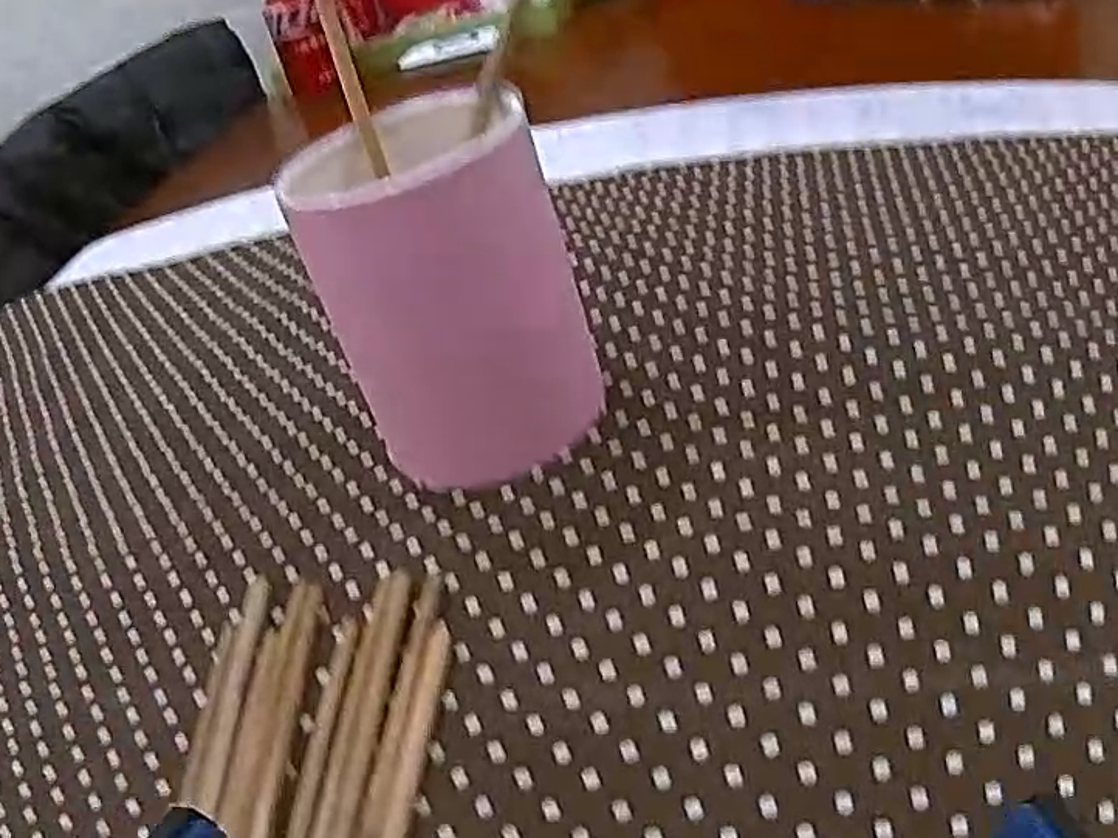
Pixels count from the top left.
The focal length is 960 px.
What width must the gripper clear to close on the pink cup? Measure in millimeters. 77
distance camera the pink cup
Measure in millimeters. 261
